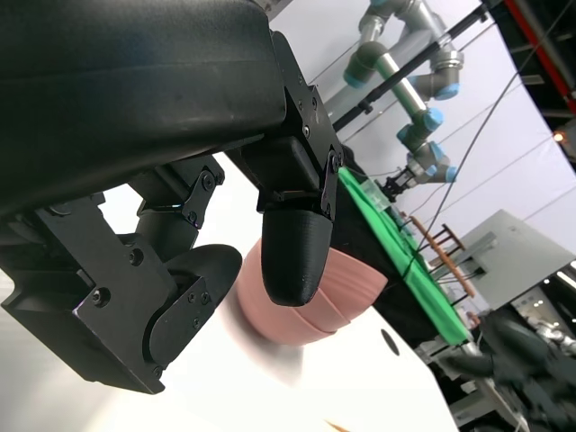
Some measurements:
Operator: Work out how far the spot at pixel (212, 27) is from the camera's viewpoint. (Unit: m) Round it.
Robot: 0.07
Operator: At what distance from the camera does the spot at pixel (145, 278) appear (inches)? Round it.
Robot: 4
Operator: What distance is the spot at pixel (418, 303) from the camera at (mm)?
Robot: 1125
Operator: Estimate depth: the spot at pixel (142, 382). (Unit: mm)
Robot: 90
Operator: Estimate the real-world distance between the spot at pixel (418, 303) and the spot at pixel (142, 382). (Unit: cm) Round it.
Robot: 115
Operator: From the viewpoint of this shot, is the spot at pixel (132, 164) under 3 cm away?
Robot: no
